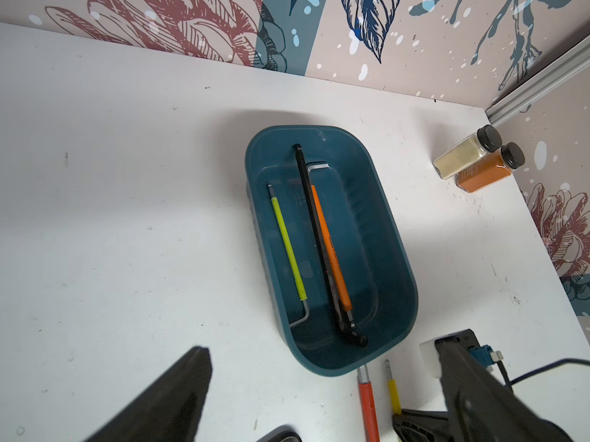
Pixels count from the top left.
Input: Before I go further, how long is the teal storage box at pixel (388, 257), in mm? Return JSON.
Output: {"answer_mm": 248}
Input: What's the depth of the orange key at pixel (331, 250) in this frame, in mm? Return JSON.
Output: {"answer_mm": 319}
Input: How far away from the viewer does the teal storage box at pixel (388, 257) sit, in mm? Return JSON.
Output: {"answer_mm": 317}
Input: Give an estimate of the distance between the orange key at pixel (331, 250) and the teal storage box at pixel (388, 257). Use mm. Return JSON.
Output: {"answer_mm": 73}
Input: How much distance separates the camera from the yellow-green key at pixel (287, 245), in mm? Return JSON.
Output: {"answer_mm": 306}
